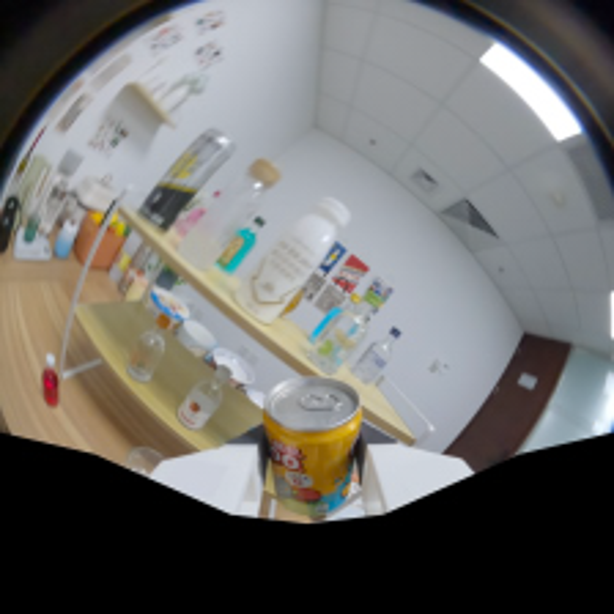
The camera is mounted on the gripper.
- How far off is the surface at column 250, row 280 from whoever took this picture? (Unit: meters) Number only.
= 0.23
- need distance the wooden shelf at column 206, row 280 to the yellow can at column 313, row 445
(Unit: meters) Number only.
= 0.20
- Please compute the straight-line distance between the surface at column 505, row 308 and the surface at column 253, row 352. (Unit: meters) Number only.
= 2.89
